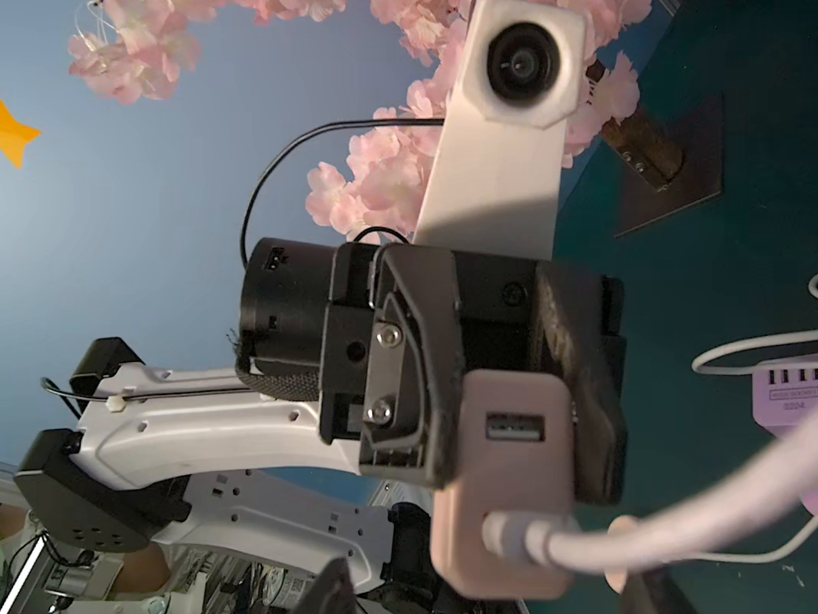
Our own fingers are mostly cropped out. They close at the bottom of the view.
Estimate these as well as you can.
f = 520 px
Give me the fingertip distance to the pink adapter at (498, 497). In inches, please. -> around 0.8 in
